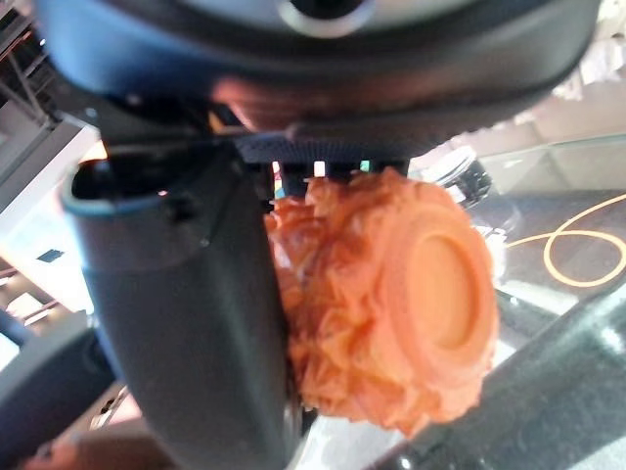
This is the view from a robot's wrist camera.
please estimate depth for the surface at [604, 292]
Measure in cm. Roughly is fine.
The depth is 22 cm.

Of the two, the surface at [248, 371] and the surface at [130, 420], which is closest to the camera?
The surface at [248, 371].

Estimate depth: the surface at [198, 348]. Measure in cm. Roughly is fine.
It's about 6 cm away.

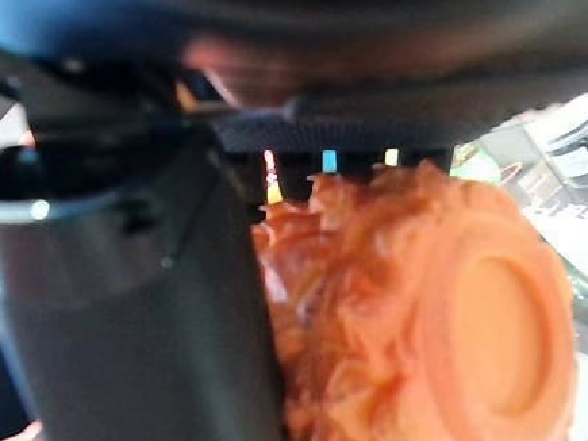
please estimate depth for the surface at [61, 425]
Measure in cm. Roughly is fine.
The depth is 6 cm.

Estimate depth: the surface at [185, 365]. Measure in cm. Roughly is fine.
It's about 6 cm away.

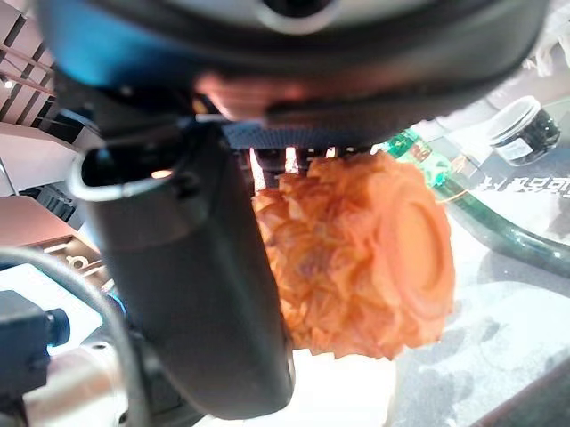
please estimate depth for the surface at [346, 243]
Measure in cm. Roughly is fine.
The depth is 8 cm.

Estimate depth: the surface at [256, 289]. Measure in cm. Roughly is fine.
It's about 8 cm away.

